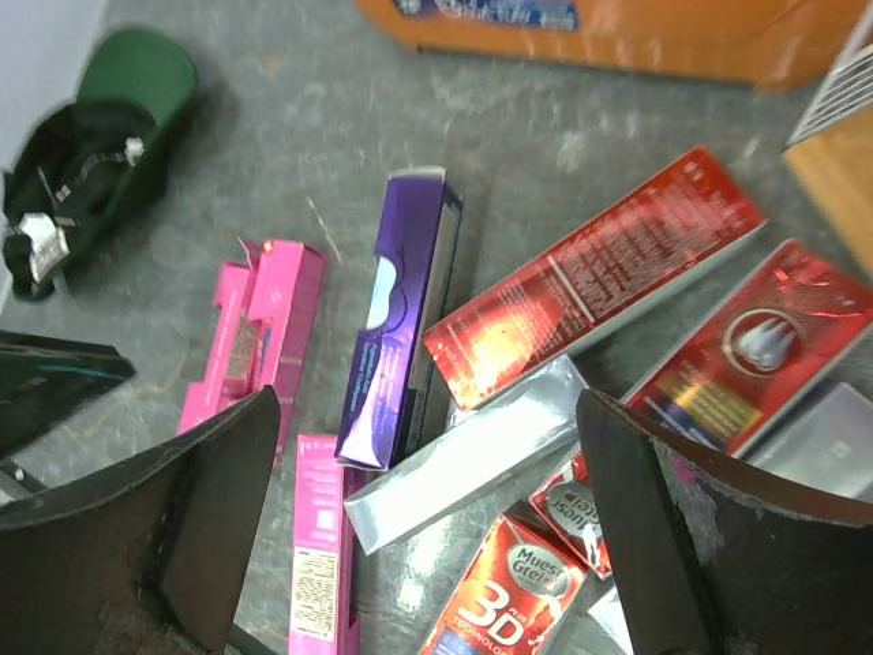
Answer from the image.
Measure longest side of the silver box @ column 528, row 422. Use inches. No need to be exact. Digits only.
7
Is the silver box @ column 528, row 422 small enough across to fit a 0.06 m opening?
Yes
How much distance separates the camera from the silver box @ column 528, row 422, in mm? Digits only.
299
